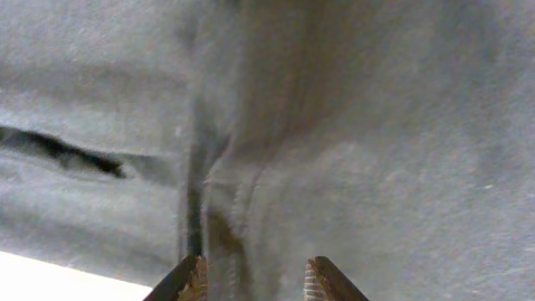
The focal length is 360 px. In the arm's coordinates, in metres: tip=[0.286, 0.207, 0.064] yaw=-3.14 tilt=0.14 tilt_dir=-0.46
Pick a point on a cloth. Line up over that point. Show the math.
Cloth: at (338, 97)
Where the gripper would land: (274, 164)
Offset right in the image ≈ 0.025 m
Offset up in the image ≈ 0.031 m
Image right, in the arm's axes = (cos(yaw), sin(yaw)) = (cos(-3.14), sin(-3.14)) = (-1.000, -0.002)
Image up, in the arm's axes = (-sin(yaw), cos(yaw)) = (0.002, -1.000)
Move = offset right × image right + offset up × image up = 0.025 × (-1.000, -0.002) + 0.031 × (0.002, -1.000) = (-0.025, -0.031) m
New position = tip + move = (0.286, 0.207) + (-0.025, -0.031) = (0.261, 0.176) m
Distance to move = √((-0.025)² + (-0.031)²) = 0.040 m
Lined up before moving (within 0.02 m)? 0.040 ≥ 0.02, so no
